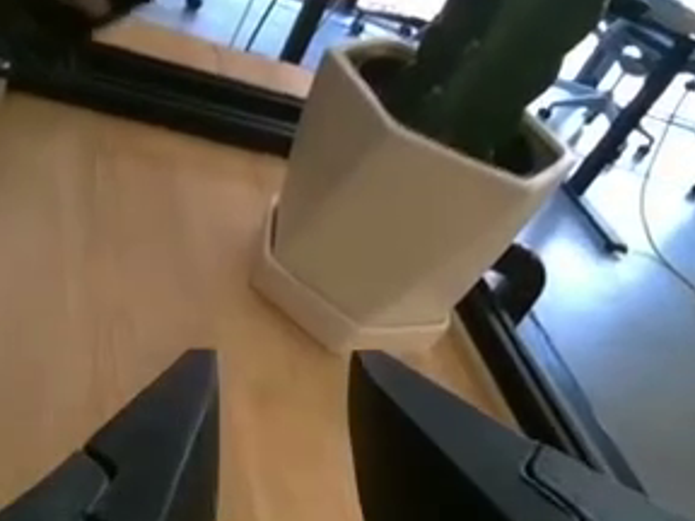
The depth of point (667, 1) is 111 in.
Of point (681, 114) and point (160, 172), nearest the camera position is point (160, 172).
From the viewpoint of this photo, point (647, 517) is 3 in away.
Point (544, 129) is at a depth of 17 in.
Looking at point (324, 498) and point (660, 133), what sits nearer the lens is point (324, 498).
